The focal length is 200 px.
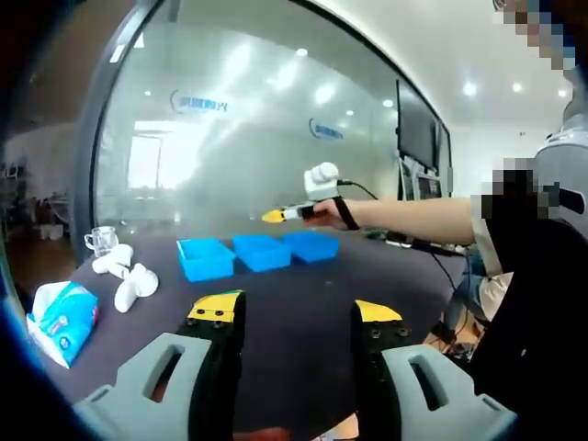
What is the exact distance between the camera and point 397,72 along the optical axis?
1.432 metres

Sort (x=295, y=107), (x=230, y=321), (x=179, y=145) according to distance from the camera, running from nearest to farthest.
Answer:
(x=230, y=321), (x=179, y=145), (x=295, y=107)

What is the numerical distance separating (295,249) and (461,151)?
3.899 meters

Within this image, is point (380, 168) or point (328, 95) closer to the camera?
point (328, 95)

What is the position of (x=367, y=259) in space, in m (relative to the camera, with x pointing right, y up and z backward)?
(0.215, -0.151, -0.582)

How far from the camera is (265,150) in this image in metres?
0.786

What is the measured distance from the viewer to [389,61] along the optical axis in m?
1.326

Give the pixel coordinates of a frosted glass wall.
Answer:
(248,138)

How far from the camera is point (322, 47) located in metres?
0.870

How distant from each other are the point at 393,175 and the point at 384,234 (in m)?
0.749

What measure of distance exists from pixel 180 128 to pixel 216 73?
0.279m

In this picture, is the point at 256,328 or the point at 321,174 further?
the point at 321,174

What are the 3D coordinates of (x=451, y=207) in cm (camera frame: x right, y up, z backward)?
(29.1, 0.9, -29.0)

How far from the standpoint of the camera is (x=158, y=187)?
560 mm

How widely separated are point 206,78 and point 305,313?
33.36 inches

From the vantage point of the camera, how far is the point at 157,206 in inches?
22.28

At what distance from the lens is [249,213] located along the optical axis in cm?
78.6

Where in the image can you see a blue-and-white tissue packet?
(62,316)

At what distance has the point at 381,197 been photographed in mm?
1343

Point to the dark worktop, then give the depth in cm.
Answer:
(304,294), 36.4 cm
